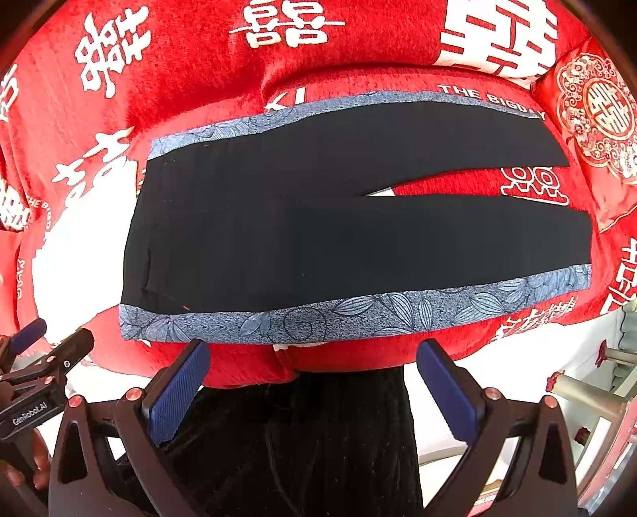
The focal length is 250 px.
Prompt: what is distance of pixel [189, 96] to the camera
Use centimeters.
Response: Roughly 32.2 cm.

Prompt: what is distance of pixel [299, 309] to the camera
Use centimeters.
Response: Roughly 26.5 cm.

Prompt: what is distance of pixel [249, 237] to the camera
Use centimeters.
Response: Roughly 28.0 cm.

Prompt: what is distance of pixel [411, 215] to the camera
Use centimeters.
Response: Roughly 26.1 cm.

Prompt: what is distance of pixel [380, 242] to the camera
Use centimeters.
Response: Roughly 26.2 cm.

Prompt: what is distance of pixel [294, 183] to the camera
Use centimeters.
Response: Roughly 29.0 cm.

